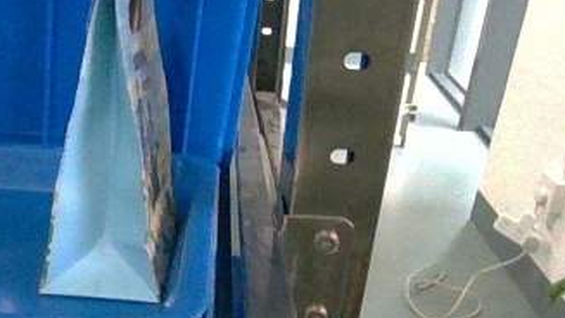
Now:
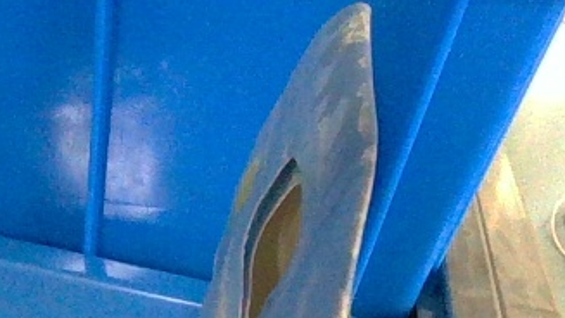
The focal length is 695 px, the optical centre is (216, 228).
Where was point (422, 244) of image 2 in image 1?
[213, 117]
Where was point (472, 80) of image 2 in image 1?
[215, 25]
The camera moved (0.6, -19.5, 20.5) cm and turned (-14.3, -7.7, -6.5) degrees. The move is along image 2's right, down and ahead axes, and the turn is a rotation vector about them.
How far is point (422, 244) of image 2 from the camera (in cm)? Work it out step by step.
Match in image 1: (213, 117)
Lens distortion: small
With the camera's turn undone = (213, 117) rotated by (14.3, 7.7, 6.5) degrees = (335, -68)
Disparity in y = -68 − 244 = -312 px
Pixels from centre = -68 − 228 = -296 px
Depth = (focal length × move down − pixels from centre × move ahead) ÷ disparity = (695 × (-19.5) − (-296) × 20.5) ÷ (-312) = (-13552.5 − (-6068)) ÷ (-312) = -7484.5 ÷ (-312) = 24.0 cm
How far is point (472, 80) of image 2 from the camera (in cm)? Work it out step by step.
Match in image 1: (215, 25)
Lens distortion: small
With the camera's turn undone = (215, 25) rotated by (14.3, 7.7, 6.5) degrees = (351, -179)
Disparity in y = -179 − 80 = -259 px
Pixels from centre = -179 − 228 = -407 px
Depth = (focal length × move down − pixels from centre × move ahead) ÷ disparity = (695 × (-19.5) − (-407) × 20.5) ÷ (-259) = (-13552.5 − (-8343.5)) ÷ (-259) = -5209 ÷ (-259) = 20.1 cm
